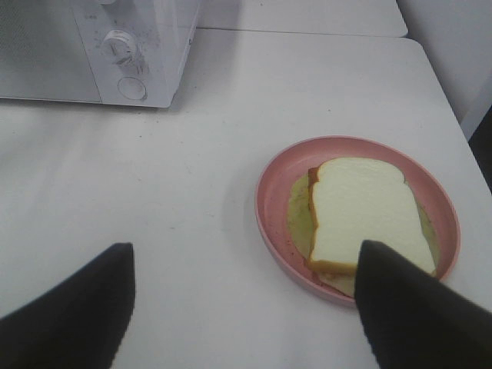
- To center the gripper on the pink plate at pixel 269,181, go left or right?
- right
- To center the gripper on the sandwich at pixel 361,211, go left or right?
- right
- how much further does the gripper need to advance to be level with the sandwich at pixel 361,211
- 23 cm
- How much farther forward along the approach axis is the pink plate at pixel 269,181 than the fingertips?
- 30 cm
